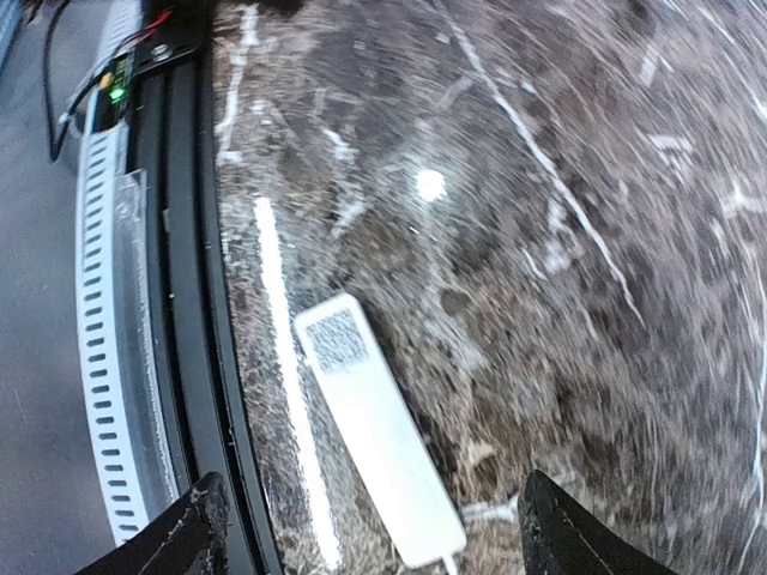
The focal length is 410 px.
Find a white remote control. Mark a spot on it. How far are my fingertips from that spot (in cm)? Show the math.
Where the fingertips would meet: at (373, 496), depth ≈ 9.4 cm
White remote control: at (352, 374), depth ≈ 20.1 cm
Ahead = object depth - fingertip depth = 20.1 - 9.4 = 10.7 cm
Right of the fingertips ≈ -1.0 cm
Down from the fingertips ≈ -0.9 cm
Straight-line distance = sqrt(ahead^2 + right^2 + down^2) = sqrt(10.7^2 + (-1.0)^2 + (-0.9)^2) = 10.8 cm
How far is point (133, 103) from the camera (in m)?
0.27
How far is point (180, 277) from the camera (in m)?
0.24
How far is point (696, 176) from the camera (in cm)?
22.2
